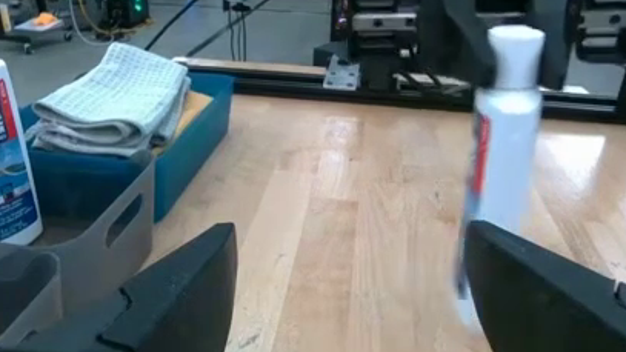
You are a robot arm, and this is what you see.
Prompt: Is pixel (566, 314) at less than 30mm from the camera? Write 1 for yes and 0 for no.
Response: 0

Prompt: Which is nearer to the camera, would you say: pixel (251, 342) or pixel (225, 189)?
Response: pixel (251, 342)

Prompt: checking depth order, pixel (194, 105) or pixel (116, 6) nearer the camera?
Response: pixel (194, 105)

